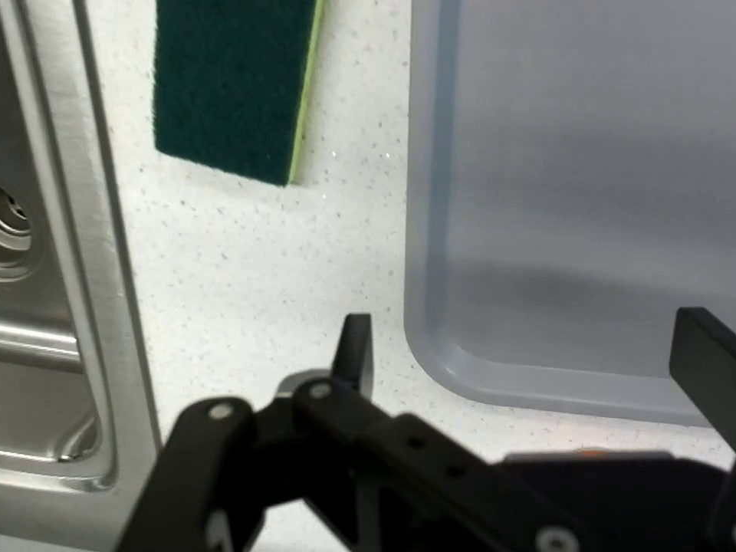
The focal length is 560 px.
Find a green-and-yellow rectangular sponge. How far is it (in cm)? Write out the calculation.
Location: (233, 60)
Opposite edges: (155, 86), (307, 92)
Size in the image = sqrt((307 - 155)**2 + (92 - 86)**2) = 152 px
True size ~ 7.3 cm
Depth = focal length * true size / size in the image = 560 * 7.3 / 152 = 26.9 cm
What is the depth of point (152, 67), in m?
0.280
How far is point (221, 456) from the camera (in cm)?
9.4
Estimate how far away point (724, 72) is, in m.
0.248
